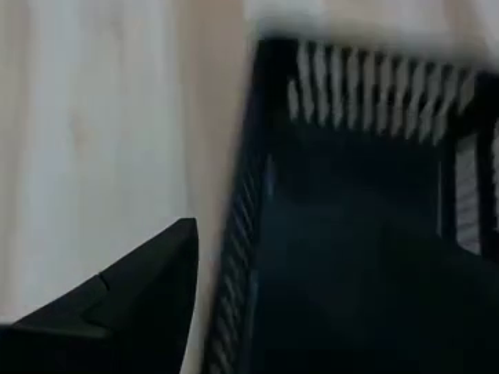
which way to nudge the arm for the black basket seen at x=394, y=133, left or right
right
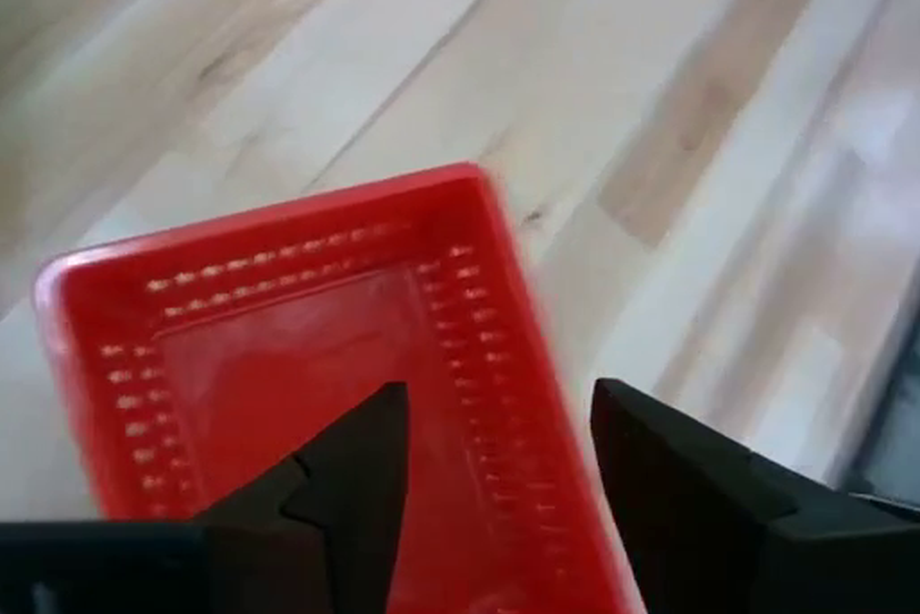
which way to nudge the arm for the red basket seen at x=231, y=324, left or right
left
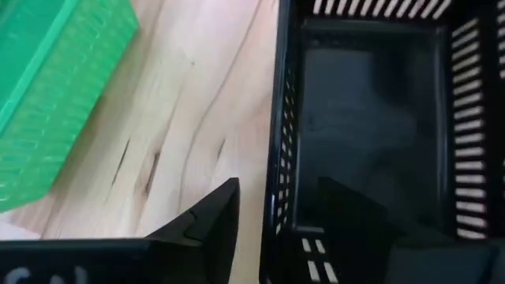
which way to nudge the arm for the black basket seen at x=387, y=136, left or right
right
